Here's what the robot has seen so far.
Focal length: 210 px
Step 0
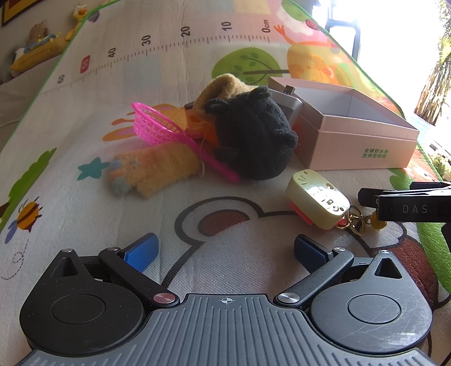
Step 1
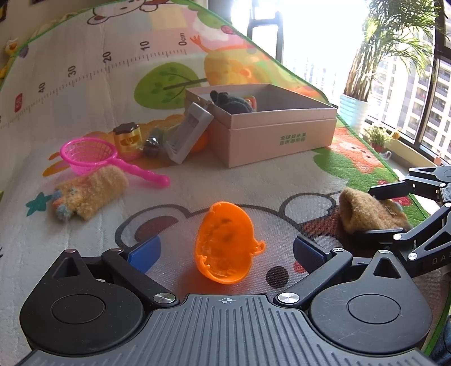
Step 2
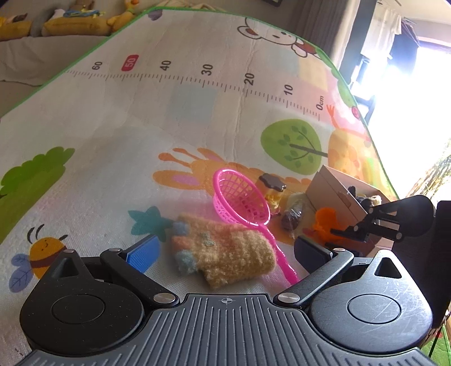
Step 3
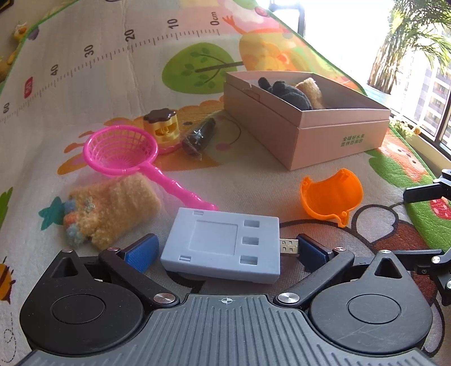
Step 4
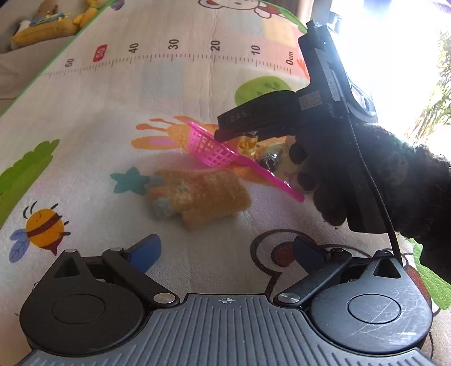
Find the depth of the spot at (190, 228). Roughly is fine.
The z-distance from the camera to the spot at (190, 228) is 173 millimeters.
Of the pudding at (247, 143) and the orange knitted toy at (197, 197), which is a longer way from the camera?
Of the pair the pudding at (247, 143) and the orange knitted toy at (197, 197), the one farther out is the pudding.
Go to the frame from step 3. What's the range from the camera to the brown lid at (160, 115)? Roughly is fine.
The range from the camera to the brown lid at (160, 115) is 235 millimeters.
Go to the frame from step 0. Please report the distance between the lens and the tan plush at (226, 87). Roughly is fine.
From where the picture was taken, the tan plush at (226, 87) is about 194 millimeters away.
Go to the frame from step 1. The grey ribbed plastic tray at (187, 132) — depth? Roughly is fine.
Along the camera's viewing axis, the grey ribbed plastic tray at (187, 132) is 259 millimeters out.
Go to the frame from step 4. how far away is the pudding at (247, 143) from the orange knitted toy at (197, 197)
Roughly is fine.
As the crow flies, the orange knitted toy at (197, 197) to the pudding at (247, 143) is 126 millimeters.
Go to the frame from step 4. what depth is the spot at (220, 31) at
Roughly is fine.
Looking through the camera, the spot at (220, 31) is about 423 millimeters away.
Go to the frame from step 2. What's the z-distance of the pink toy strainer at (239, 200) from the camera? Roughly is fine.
The depth of the pink toy strainer at (239, 200) is 260 millimeters.
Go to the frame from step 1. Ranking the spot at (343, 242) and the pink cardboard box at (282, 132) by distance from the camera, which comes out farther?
Checking the spot at (343, 242) against the pink cardboard box at (282, 132), the farther from the camera turns out to be the pink cardboard box at (282, 132).
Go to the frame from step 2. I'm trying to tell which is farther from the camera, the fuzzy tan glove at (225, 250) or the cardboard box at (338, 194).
In terms of distance to the camera, between the fuzzy tan glove at (225, 250) and the cardboard box at (338, 194) the larger belongs to the cardboard box.
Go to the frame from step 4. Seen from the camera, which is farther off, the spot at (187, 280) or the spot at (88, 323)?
From the camera's viewpoint, the farther of the spot at (187, 280) and the spot at (88, 323) is the spot at (187, 280).
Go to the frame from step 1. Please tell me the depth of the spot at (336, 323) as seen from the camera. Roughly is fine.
Relative to the camera, the spot at (336, 323) sits at a depth of 45 millimeters.
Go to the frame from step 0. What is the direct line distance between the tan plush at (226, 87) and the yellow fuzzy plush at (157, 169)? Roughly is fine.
The tan plush at (226, 87) and the yellow fuzzy plush at (157, 169) sit about 105 millimeters from each other.
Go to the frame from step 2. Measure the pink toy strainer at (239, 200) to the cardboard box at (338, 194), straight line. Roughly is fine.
The Euclidean distance from the pink toy strainer at (239, 200) to the cardboard box at (338, 194) measures 167 millimeters.
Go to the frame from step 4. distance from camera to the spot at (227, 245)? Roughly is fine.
The spot at (227, 245) appears at a camera distance of 169 millimeters.
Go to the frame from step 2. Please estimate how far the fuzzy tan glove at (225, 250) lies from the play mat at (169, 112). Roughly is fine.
Measured point to point, the fuzzy tan glove at (225, 250) and the play mat at (169, 112) are 350 millimeters apart.
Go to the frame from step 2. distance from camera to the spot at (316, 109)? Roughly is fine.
From the lens, the spot at (316, 109) is about 488 millimeters away.
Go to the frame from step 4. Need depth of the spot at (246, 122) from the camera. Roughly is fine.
The camera is separated from the spot at (246, 122) by 185 millimeters.
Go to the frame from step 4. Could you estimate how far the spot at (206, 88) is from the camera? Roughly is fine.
The spot at (206, 88) appears at a camera distance of 437 millimeters.
